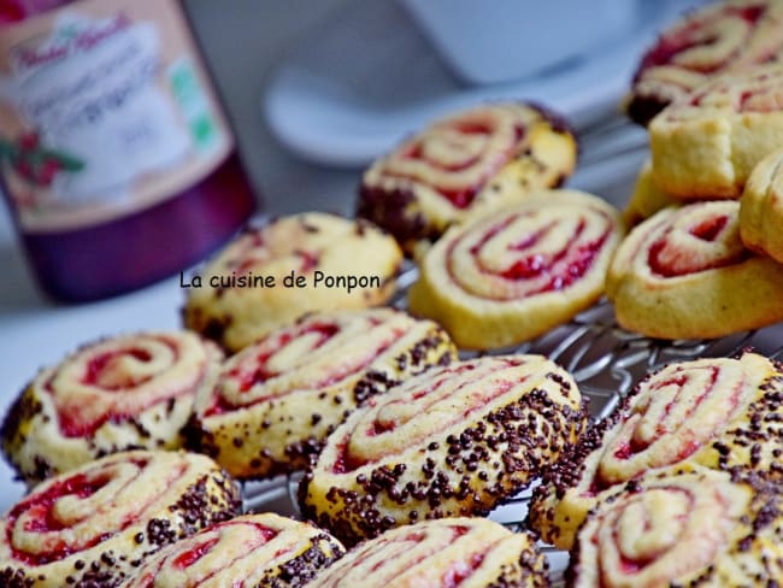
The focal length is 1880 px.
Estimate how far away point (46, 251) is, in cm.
48.2
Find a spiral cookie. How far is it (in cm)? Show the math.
Pixel: (442, 445)
Endpoints: (302, 505), (577, 389)
Apparent size = sqrt((577 - 302)^2 + (505 - 389)^2) = 298 px
True size ≈ 5.3 cm
Distance from the camera = focal length * true size / apparent size = 1880 * 5.3 / 298 = 33.4 cm
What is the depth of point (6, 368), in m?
0.49
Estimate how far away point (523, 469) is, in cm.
33.1
